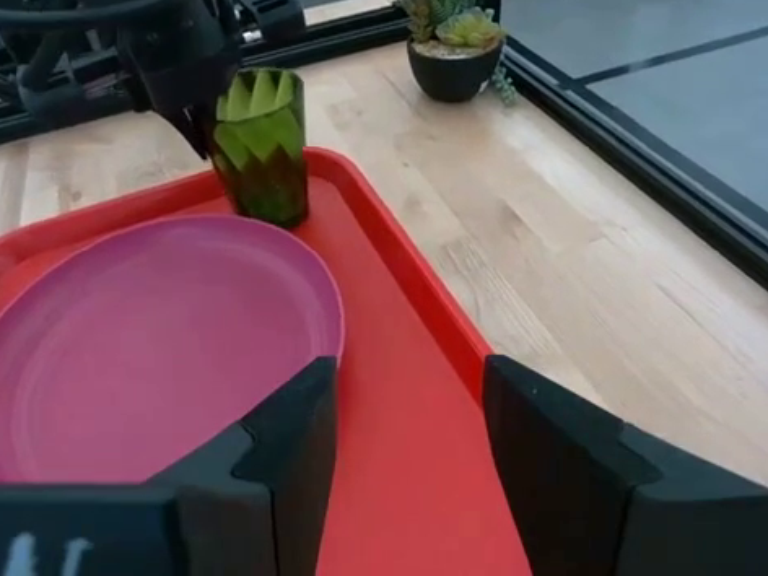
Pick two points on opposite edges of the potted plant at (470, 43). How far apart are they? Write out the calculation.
Actual size ~ 9.7 cm
Opposite edges: (409, 55), (504, 37)
Size in pixels = sqrt((504 - 409)**2 + (55 - 37)**2) = 97 px
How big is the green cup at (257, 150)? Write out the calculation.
Actual size ~ 11.9 cm
Opposite edges: (254, 68), (261, 218)
Size in pixels = sqrt((261 - 254)**2 + (218 - 68)**2) = 150 px
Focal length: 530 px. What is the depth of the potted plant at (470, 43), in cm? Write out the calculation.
Depth = focal length * actual size / size in pixels = 530 * 9.7 / 97 = 53.0 cm
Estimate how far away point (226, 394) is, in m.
0.347
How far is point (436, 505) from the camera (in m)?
0.292
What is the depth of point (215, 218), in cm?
42.4
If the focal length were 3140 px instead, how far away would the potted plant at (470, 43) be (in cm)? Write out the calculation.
Depth = focal length * actual size / size in pixels = 3140 * 9.7 / 97 = 314.0 cm
